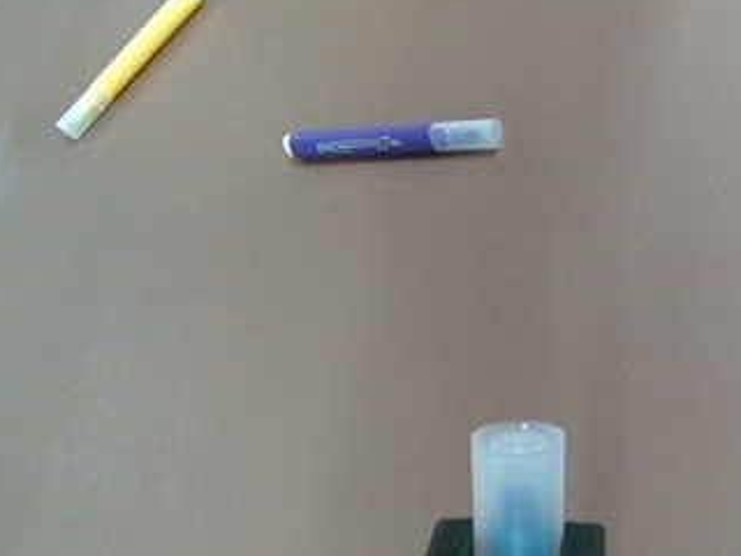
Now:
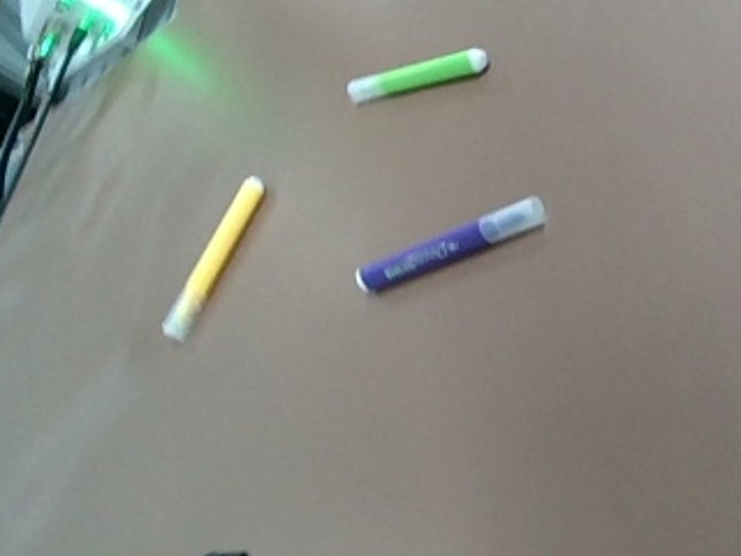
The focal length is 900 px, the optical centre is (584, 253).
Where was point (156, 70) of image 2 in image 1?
out of view
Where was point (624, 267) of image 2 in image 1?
[569, 225]
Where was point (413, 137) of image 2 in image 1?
out of view
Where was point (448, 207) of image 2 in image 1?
[399, 91]
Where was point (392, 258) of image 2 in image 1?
[328, 133]
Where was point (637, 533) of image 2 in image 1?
hidden
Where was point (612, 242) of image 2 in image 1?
[564, 193]
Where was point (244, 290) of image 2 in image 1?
[156, 105]
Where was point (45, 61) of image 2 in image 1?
out of view
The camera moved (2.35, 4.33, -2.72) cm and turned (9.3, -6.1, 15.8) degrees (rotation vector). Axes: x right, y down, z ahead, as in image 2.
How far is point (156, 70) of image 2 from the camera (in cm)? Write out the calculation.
Match in image 1: out of view, so can't triangulate
Estimated depth ≈ 96.6 cm
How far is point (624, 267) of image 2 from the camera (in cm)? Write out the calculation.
Match in image 1: (569, 225)
Lens distortion: small
Without the rotation = (569, 225) rotated by (-9.3, 6.1, -15.8) degrees = (677, 362)
Shift in y = 362 - 267 = 95 px
Pixels from centre = 362 - 253 = 109 px
Depth = (focal length * move down - pixels from centre * move ahead) / shift = (900 * 4.33 - 109 * (-2.72)) / 95 = (3897 - (-296.48)) / 95 = 4193.48 / 95 = 44.1 cm
